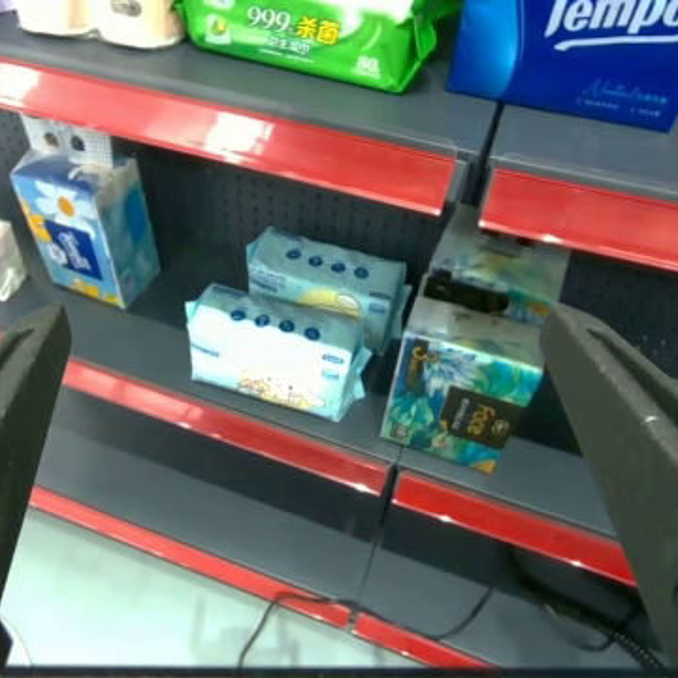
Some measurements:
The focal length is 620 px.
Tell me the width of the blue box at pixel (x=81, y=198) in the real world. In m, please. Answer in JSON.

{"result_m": 0.149}

